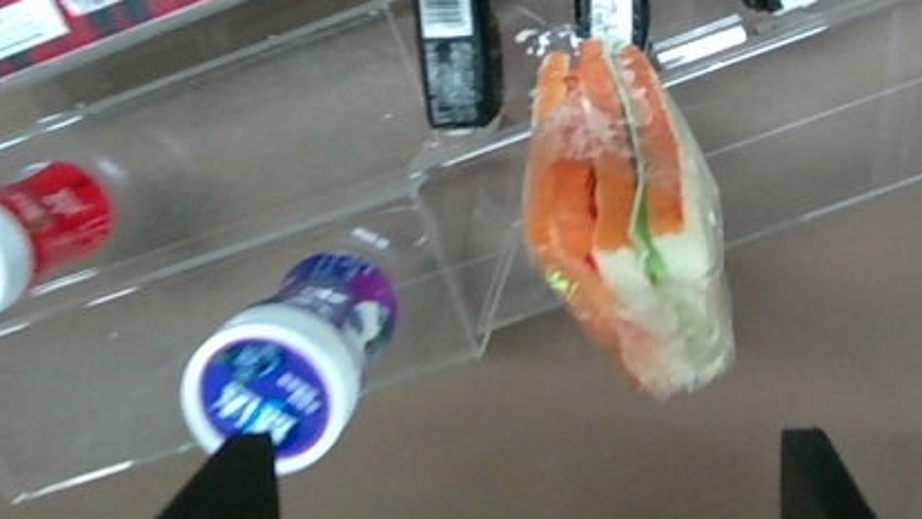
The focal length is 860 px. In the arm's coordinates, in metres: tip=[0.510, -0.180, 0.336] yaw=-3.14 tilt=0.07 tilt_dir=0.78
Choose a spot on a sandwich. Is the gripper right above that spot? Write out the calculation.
Sandwich: at (629, 223)
Spot straight below the gripper: (577, 259)
Error right in the picture: about 0.016 m
Error up in the picture: about 0.012 m
Picture right, in the arm's axes = (cos(yaw), sin(yaw)) = (cos(-3.14), sin(-3.14)) = (-1.000, -0.002)
Picture up, in the arm's axes = (-sin(yaw), cos(yaw)) = (0.002, -1.000)
Move = error right * picture right + error up * picture up = 0.016 * (-1.000, -0.002) + 0.012 * (0.002, -1.000) = (-0.016, -0.012) m
New position = tip + move = (0.510, -0.180) + (-0.016, -0.012) = (0.494, -0.192) m
Distance to move = sqrt((-0.016)^2 + (-0.012)^2) = 0.02000 m
Lined up (within 0.02 m)? 0.02000 >= 0.02, so no
